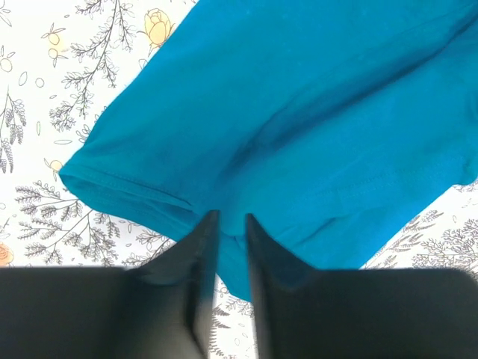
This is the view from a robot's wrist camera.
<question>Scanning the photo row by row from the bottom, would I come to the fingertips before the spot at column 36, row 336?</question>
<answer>No</answer>
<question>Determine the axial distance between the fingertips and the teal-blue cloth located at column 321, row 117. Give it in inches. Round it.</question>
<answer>3 inches</answer>
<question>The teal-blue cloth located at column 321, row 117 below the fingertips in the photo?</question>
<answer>No</answer>
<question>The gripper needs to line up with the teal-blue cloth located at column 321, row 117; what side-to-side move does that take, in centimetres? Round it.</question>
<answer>Right: 6 centimetres</answer>
